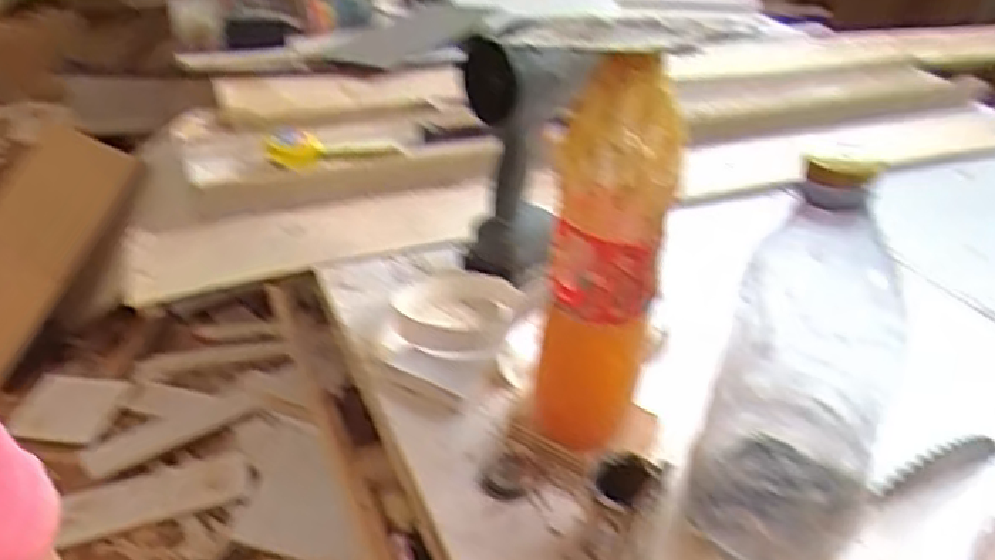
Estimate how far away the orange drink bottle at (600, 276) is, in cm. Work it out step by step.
Edges: (636, 52), (575, 451)
True size across the line of sight: about 27.6 cm
Size in pixels = sqrt((636 - 575)^2 + (451 - 52)^2) = 404 px
Focal length: about 810 px
Depth = focal length * true size / size in pixels = 810 * 27.6 / 404 = 55.3 cm
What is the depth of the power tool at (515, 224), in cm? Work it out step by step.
Edges: (533, 49), (476, 272)
True size across the line of sight: about 21.3 cm
Size in pixels = sqrt((533 - 476)^2 + (272 - 49)^2) = 230 px
Depth = focal length * true size / size in pixels = 810 * 21.3 / 230 = 75.0 cm
